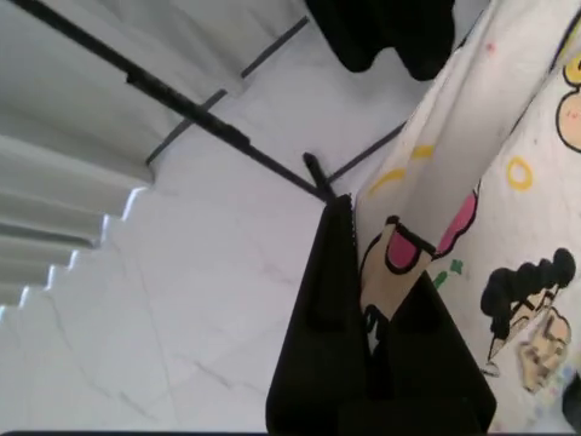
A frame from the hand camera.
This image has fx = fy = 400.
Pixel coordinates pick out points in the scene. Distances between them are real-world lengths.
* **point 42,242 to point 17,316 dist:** 22.3 in
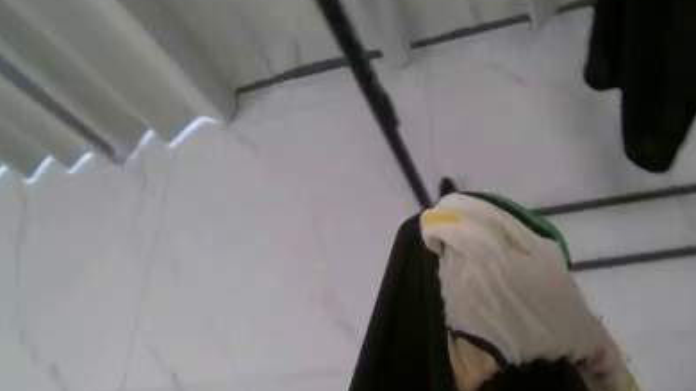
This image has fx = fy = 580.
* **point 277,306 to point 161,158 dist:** 27.1 in
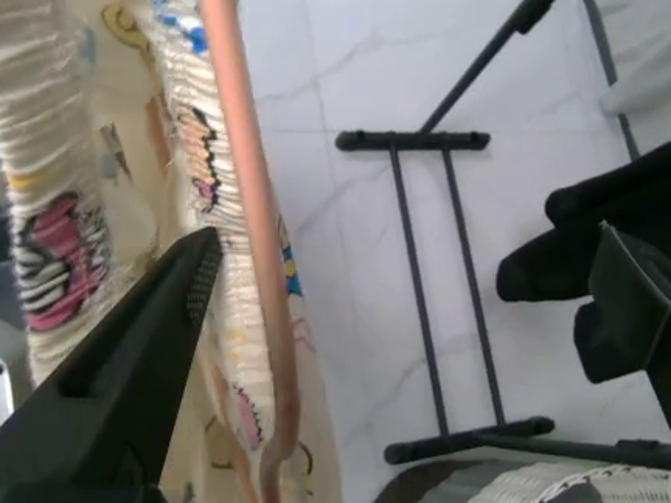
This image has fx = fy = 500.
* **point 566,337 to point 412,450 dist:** 19.4 in
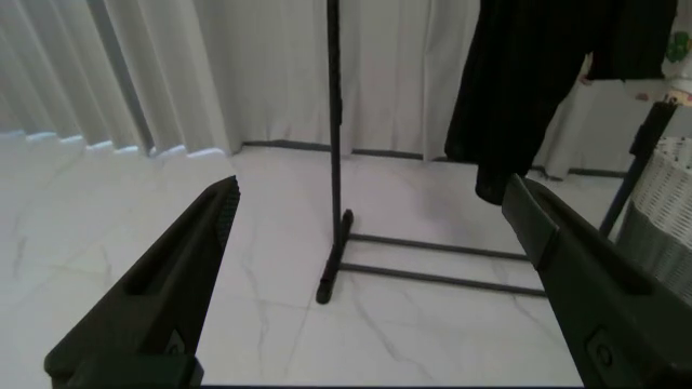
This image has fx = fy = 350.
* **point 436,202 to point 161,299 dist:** 52.6 in
